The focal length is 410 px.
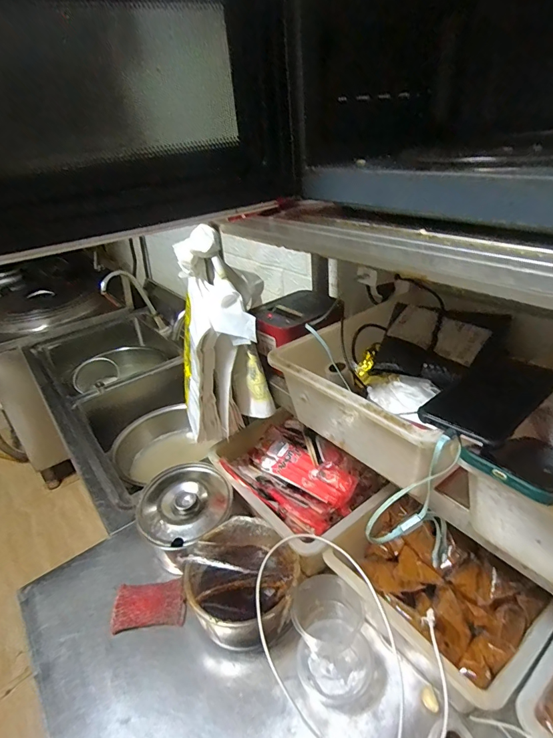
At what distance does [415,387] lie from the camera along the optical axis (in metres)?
0.584

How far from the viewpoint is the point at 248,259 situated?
1.199 m

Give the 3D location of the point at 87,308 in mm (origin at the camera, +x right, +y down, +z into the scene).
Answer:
(-901, -288, 1935)

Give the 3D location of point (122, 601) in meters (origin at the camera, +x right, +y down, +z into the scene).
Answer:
(-0.263, 0.397, 0.695)

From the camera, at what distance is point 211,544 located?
27.09 inches

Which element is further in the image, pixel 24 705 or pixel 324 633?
pixel 24 705

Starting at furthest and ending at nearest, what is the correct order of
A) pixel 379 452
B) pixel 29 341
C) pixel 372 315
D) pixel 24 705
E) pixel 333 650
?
1. pixel 29 341
2. pixel 24 705
3. pixel 372 315
4. pixel 333 650
5. pixel 379 452

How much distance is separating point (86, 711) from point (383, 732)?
407mm

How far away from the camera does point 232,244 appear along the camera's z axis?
4.037ft

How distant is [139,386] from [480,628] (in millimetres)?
1167

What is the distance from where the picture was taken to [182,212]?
440mm

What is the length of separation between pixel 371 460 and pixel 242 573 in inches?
11.49

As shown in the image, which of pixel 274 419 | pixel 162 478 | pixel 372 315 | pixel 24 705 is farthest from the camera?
pixel 24 705

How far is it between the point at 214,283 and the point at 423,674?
66.9cm

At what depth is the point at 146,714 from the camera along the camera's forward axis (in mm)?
567

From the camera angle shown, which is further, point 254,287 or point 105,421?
point 105,421

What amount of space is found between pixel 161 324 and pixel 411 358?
4.253 feet

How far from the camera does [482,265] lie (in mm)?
326

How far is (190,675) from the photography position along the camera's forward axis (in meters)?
0.603

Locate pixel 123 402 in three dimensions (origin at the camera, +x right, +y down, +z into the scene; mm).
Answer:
(-522, 113, 1391)

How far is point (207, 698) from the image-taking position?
57.5cm

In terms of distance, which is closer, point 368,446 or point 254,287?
point 368,446

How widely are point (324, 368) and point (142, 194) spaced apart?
0.350 m
